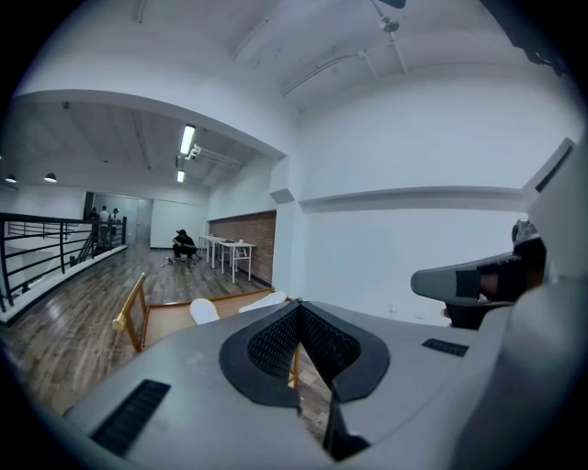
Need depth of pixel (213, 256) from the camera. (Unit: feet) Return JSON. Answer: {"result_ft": 10.9}
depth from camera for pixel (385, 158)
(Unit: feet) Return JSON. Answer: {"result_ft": 3.6}
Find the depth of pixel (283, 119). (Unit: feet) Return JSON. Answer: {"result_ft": 5.6}
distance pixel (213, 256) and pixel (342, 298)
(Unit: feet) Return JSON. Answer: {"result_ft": 10.8}
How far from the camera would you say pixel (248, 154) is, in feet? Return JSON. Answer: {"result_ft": 10.4}
